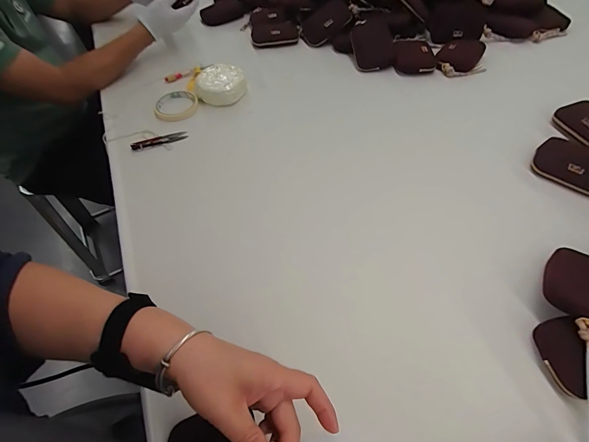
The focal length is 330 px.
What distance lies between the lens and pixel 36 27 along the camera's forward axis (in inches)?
33.13

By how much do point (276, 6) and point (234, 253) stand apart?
2.275 ft

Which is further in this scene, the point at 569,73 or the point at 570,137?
the point at 569,73

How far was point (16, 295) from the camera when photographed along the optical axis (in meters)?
0.294

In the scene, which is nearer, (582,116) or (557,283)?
(557,283)

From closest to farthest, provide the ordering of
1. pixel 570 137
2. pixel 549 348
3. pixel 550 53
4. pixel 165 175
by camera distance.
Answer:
pixel 549 348 < pixel 570 137 < pixel 165 175 < pixel 550 53

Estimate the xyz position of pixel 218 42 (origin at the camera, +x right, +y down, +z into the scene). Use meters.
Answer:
(-0.195, -0.460, 0.853)

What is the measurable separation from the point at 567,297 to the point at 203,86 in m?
0.693

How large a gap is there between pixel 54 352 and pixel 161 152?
42.2cm

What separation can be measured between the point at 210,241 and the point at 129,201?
19.5 centimetres

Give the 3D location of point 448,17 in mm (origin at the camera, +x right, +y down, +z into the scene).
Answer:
(375, -494, 804)

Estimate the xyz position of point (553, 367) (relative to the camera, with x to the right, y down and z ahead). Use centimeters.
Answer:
(29.0, 16.4, 37.0)

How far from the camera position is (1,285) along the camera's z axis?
30.1cm

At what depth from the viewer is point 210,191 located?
0.736 metres

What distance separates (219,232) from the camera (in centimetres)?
78.0

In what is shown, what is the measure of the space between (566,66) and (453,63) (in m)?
0.273

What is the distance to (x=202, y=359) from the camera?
0.873 ft

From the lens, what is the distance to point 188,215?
74.9 centimetres

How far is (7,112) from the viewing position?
74.4cm

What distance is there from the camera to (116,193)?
71.2 centimetres

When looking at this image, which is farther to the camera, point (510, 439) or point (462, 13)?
point (462, 13)

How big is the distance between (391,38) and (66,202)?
4.658 feet

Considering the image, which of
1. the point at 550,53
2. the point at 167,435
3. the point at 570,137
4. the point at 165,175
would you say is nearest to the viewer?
the point at 167,435
